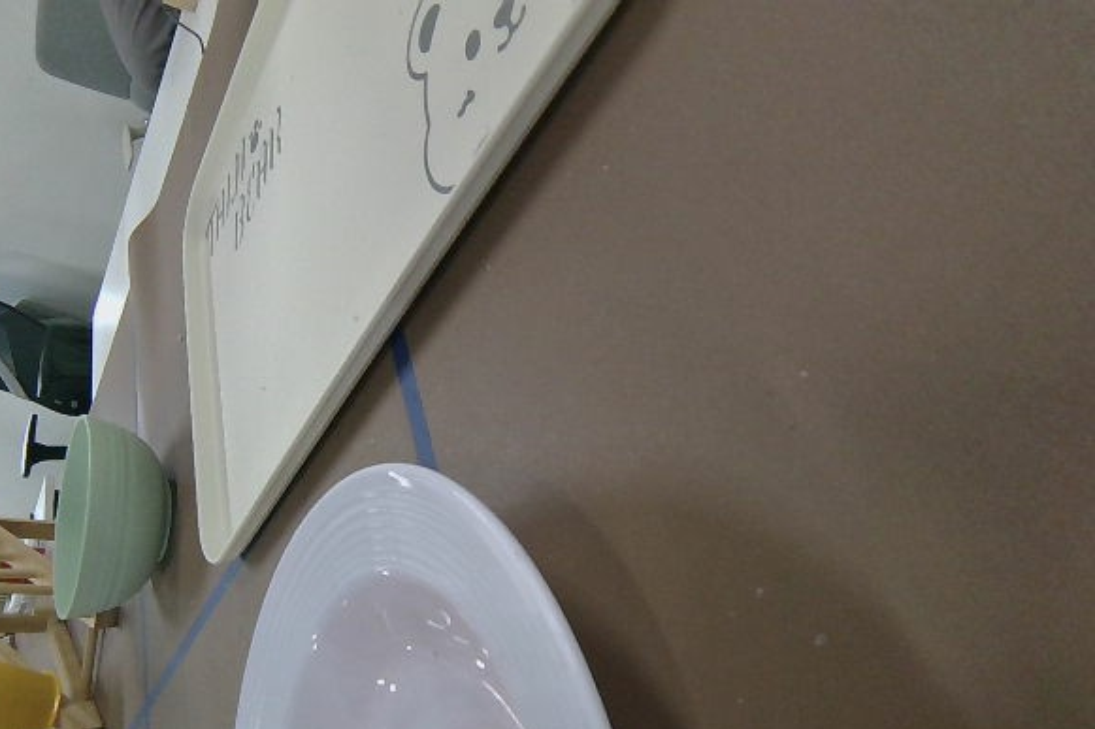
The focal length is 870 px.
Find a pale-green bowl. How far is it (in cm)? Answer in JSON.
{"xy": [117, 500], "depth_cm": 53.2}
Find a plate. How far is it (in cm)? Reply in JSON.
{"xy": [413, 650], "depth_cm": 25.6}
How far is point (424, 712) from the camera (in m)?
0.258
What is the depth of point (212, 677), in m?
0.469
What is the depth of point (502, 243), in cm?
26.4
